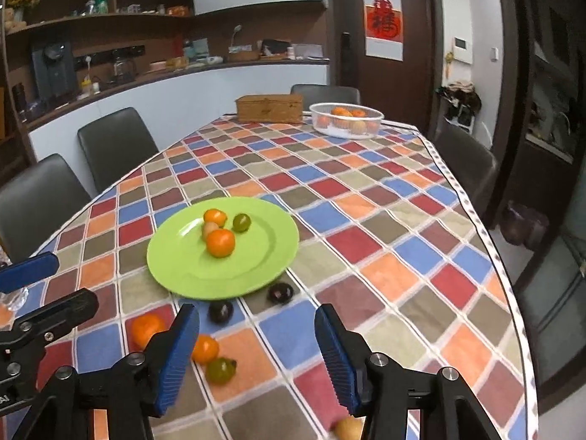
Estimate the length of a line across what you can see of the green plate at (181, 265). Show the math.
Real size ≈ 21.1 cm
Opposite edges: (147, 259), (298, 236)
Size in the image = √((298 − 147)² + (259 − 236)²) = 153 px
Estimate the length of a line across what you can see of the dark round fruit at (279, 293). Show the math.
Real size ≈ 2.9 cm
Opposite edges: (267, 293), (294, 293)
Size in the image = 294 − 267 = 27 px
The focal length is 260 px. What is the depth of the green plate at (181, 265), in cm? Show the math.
Depth = focal length × real size / size in the image = 260 × 21.1 / 153 = 35.9 cm
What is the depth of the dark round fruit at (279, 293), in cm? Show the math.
Depth = focal length × real size / size in the image = 260 × 2.9 / 27 = 27.9 cm
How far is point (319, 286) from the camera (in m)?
0.30
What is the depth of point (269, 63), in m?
1.60
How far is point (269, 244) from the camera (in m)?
0.36
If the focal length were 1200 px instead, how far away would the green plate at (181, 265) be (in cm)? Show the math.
Depth = focal length × real size / size in the image = 1200 × 21.1 / 153 = 165.5 cm
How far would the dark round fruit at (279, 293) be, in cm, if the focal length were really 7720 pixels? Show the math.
Depth = focal length × real size / size in the image = 7720 × 2.9 / 27 = 829.2 cm
